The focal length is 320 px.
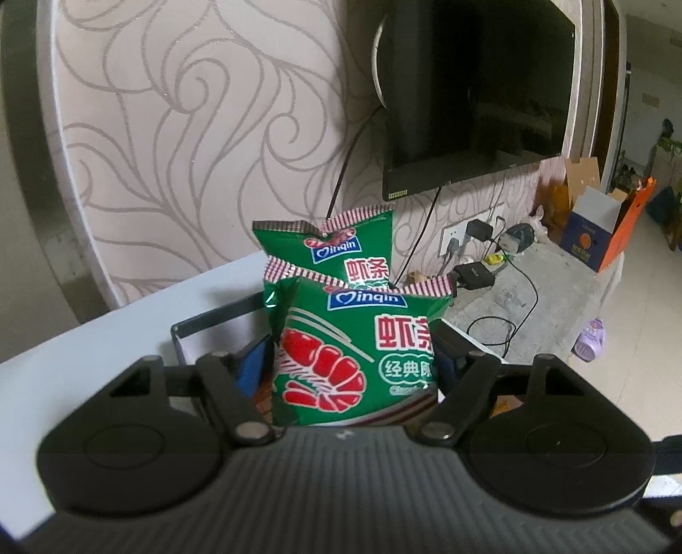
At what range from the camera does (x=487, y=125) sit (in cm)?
58.4

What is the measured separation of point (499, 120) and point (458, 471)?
741 millimetres

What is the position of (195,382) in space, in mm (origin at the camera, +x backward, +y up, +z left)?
(-87, -37, 48)

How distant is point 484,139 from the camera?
1.963 ft

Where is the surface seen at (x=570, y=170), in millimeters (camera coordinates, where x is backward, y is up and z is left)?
(-954, 358, -861)

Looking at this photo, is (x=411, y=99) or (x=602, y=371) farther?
(x=602, y=371)

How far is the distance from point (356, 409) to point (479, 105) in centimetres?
62.9

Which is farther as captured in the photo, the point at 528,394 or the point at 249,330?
the point at 249,330

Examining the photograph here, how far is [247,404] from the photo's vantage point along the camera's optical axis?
0.071 meters

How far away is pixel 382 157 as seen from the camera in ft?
1.851

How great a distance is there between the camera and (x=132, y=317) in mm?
269

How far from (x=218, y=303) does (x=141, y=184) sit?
0.209 metres

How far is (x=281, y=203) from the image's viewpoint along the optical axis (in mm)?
491

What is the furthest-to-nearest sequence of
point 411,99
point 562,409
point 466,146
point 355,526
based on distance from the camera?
point 466,146, point 411,99, point 562,409, point 355,526

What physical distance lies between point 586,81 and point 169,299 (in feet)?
5.830

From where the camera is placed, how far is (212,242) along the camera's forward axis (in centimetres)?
44.9

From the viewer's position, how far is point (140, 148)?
0.322 meters

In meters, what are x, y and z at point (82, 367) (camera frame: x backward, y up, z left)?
(-0.208, -0.098, 0.247)

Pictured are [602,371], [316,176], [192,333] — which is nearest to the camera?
[192,333]

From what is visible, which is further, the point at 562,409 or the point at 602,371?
the point at 602,371

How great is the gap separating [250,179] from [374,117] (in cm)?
24.3

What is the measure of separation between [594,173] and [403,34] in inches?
49.05

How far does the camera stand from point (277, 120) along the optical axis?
419 millimetres
